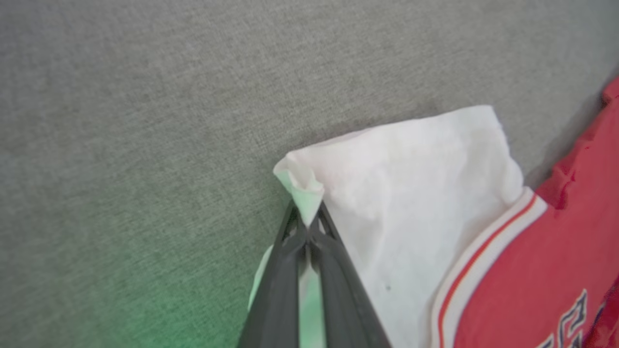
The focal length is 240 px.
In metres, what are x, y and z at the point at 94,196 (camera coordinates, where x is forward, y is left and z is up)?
(0.101, 0.091, -0.013)

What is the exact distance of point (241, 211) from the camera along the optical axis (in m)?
0.11

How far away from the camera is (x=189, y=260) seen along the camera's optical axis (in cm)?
10.5

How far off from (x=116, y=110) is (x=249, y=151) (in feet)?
0.20

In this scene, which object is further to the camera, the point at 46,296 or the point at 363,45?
the point at 363,45

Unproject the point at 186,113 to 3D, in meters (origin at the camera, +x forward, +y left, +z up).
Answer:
(0.115, 0.057, 0.025)

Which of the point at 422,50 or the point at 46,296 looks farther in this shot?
the point at 422,50

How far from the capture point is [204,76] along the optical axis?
120mm

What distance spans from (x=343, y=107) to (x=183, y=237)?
10.3 centimetres

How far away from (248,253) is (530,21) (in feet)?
0.92

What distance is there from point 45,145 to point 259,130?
0.304 ft

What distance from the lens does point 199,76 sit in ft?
0.39

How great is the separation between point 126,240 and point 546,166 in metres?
0.26

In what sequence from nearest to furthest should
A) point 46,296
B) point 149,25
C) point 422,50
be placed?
1. point 46,296
2. point 149,25
3. point 422,50

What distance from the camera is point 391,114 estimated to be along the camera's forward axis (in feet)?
0.46

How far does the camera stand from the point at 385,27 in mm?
151

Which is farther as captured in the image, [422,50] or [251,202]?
[422,50]

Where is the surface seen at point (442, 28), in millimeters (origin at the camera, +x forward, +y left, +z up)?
(163, -94, 95)

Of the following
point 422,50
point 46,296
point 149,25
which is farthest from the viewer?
point 422,50

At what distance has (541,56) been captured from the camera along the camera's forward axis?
18.6 centimetres

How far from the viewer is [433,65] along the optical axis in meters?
0.15

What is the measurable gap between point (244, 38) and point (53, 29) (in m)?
0.09

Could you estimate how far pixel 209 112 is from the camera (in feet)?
0.39
